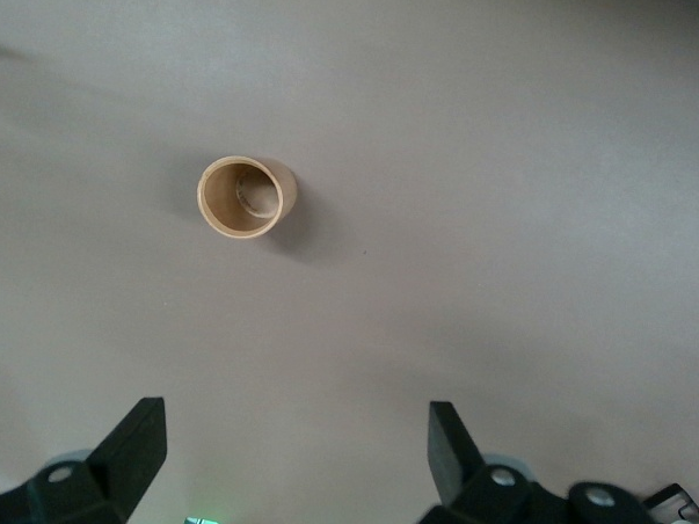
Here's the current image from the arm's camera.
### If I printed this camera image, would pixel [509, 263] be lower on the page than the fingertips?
no

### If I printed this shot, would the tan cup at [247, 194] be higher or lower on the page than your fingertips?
higher

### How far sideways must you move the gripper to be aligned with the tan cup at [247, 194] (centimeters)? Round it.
9 centimeters to the left

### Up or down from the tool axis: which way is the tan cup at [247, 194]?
up

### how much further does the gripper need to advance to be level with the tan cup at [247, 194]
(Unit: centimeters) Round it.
39 centimeters

